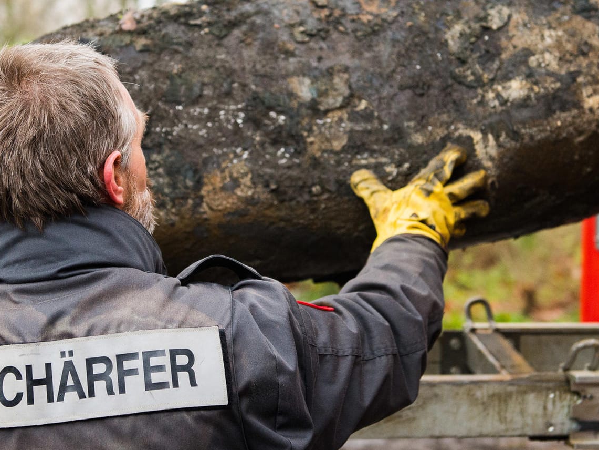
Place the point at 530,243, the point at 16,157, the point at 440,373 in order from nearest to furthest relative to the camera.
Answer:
the point at 16,157 → the point at 440,373 → the point at 530,243

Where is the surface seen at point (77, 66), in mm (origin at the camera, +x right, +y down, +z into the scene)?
(-375, -268, 1237)

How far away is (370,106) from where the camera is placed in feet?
6.47

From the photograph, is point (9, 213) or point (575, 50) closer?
point (9, 213)

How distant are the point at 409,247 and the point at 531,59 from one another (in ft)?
2.43

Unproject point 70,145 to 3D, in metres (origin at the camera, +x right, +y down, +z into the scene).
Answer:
(-0.37, -0.13, 1.20)

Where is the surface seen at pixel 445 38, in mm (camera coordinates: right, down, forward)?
(401, -511, 2015)

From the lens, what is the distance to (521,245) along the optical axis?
7.69 meters

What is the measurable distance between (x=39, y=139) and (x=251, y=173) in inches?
32.2

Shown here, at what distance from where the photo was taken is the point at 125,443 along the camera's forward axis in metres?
1.10

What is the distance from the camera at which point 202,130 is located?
1963mm

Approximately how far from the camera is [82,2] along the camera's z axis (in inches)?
351

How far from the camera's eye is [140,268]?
1.25m

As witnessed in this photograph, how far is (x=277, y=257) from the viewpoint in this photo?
2114 millimetres

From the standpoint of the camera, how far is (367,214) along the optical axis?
200 cm

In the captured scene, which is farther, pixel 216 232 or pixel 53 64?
pixel 216 232

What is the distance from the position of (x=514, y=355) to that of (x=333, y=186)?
740 mm

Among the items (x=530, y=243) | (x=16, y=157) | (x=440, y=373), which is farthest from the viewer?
(x=530, y=243)

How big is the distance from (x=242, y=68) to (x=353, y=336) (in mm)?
940

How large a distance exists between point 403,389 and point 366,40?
3.31ft

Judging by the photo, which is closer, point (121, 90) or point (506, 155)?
point (121, 90)

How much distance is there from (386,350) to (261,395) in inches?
12.4

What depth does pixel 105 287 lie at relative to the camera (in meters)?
1.17
